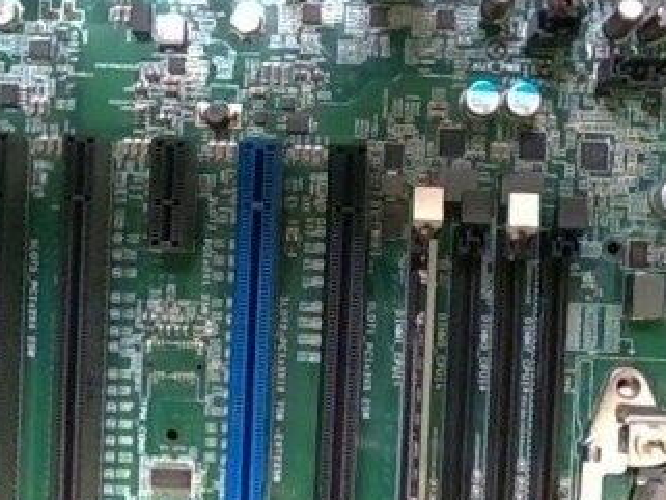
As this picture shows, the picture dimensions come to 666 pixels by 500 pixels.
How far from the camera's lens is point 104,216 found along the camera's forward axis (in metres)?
0.194

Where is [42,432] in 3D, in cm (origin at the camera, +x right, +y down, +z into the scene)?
(-7.0, 4.4, 19.7)

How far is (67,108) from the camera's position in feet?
0.650

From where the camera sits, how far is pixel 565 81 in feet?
0.631

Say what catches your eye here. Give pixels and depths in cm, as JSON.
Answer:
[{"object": "ram", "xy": [415, 364], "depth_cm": 19.1}]

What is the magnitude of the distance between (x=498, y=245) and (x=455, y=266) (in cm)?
1.1

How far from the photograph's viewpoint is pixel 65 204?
187 millimetres

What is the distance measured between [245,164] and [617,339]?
96 millimetres

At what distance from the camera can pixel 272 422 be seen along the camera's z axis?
194 mm

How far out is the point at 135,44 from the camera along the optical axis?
19.8 centimetres

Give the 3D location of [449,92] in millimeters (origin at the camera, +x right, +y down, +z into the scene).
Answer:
(28, -37, 194)

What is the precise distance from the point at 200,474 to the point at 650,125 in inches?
5.32

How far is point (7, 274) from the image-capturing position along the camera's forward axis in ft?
0.634

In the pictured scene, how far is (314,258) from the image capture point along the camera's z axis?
195 millimetres

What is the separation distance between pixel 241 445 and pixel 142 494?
0.031 meters
